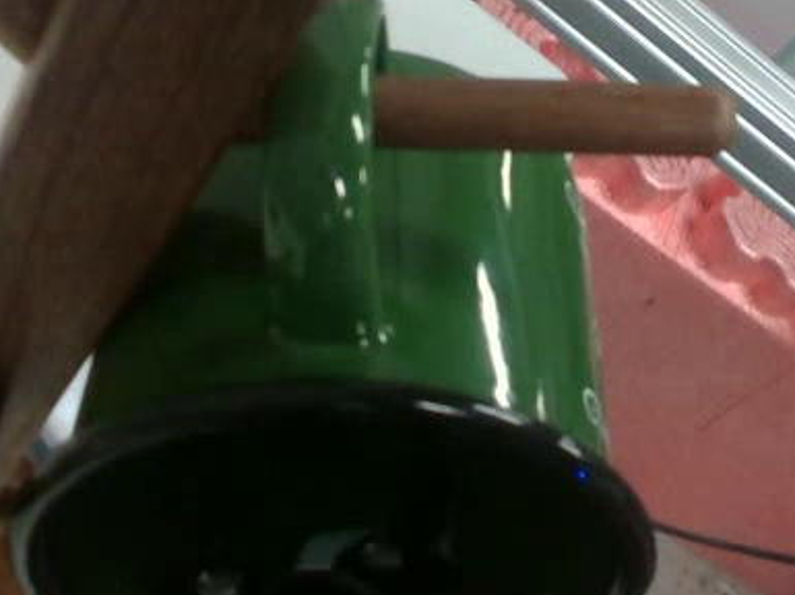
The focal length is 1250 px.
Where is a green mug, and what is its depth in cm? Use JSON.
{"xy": [352, 358], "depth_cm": 15.9}
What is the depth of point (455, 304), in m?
0.172
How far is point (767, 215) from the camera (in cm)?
98.4
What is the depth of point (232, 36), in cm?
14.1
